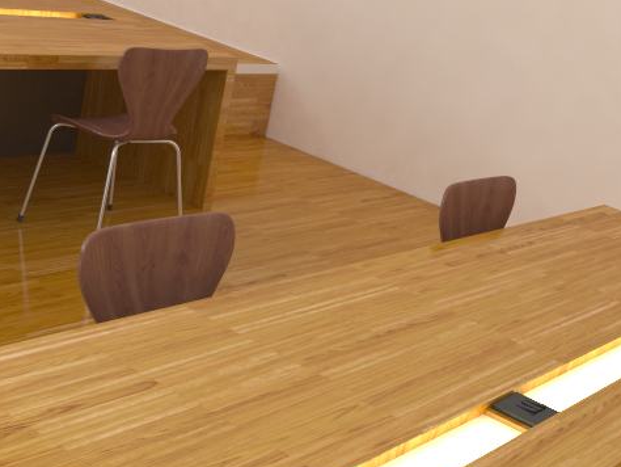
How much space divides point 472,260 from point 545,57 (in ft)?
8.68

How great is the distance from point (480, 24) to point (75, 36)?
1916 mm

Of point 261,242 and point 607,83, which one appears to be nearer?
point 261,242

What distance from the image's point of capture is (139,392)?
1.67 metres

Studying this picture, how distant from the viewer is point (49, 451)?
1.47m

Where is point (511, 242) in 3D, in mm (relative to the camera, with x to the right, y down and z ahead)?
(495, 20, 2838)

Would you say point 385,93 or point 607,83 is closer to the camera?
point 607,83

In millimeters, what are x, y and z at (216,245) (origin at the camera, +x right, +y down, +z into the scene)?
(-178, 25, 2261)

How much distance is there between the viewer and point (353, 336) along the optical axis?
2036 mm

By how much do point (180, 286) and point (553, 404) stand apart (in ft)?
2.40

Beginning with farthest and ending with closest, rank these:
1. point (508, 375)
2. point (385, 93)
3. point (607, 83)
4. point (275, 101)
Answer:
point (275, 101) > point (385, 93) > point (607, 83) > point (508, 375)

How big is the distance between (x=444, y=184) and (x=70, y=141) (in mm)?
1691

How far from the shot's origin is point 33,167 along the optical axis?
15.4 ft

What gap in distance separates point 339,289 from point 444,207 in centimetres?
68

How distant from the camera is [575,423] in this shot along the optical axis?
73.6 inches

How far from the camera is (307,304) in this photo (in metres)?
2.14

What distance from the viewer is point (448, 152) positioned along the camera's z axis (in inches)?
213

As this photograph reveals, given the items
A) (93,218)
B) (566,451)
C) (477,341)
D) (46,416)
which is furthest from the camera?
(93,218)

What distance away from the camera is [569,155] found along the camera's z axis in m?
5.03

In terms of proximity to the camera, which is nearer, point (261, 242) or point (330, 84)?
point (261, 242)

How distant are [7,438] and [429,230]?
3.67m

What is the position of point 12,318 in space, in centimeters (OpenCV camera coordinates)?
(-82, 24, 330)

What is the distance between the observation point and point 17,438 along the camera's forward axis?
4.87 feet
